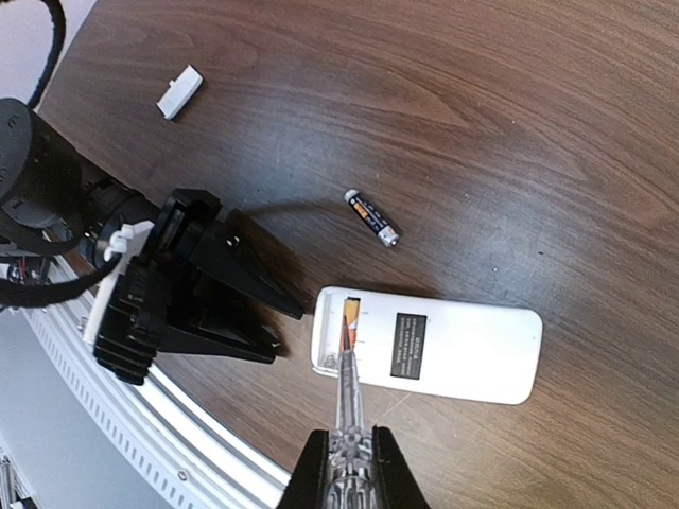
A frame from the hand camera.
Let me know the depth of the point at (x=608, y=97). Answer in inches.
The depth is 7.1 in.
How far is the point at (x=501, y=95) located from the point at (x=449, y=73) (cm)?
3.8 cm or so.
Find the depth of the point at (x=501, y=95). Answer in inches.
8.0 in or so.
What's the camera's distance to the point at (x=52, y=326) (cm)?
I'd say 33.2 cm.
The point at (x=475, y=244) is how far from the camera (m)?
About 0.203 m.
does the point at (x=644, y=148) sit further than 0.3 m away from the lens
no
